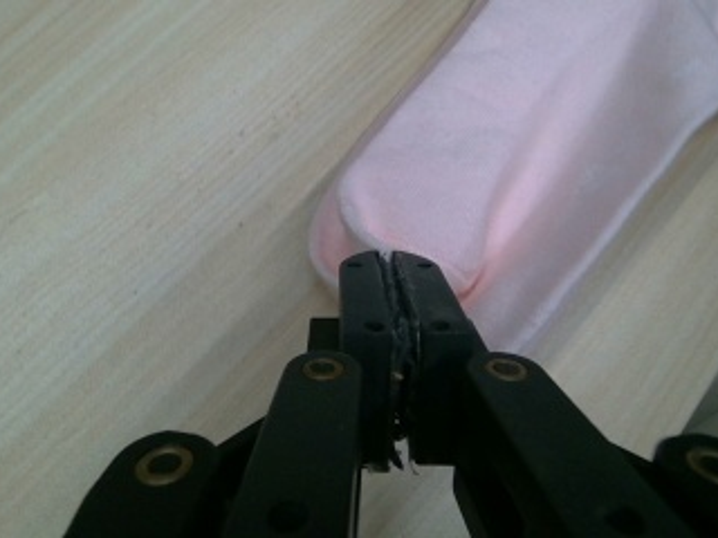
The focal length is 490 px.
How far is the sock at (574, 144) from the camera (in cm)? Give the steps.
True size ≈ 7.7 cm
Edges: (467, 31), (634, 207)
Apparent size = √((634 − 467)² + (207 − 31)²) = 243 px
Distance = focal length × true size / apparent size = 490 × 7.7 / 243 = 15.5 cm
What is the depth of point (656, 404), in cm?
14.1
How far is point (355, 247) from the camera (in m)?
0.131
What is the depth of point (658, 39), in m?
0.163
